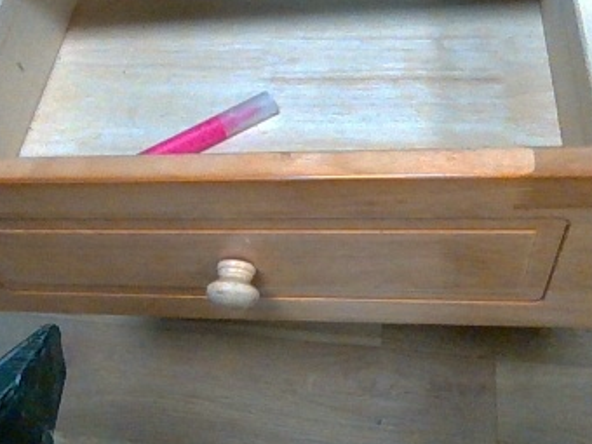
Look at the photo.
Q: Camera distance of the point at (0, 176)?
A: Approx. 0.288 m
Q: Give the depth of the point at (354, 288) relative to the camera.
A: Approx. 0.342 m
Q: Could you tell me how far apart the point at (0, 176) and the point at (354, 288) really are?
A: Approx. 0.170 m
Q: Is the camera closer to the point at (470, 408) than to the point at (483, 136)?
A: Nope
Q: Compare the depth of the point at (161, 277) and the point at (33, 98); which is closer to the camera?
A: The point at (161, 277)
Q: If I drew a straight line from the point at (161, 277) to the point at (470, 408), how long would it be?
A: Approx. 0.368 m
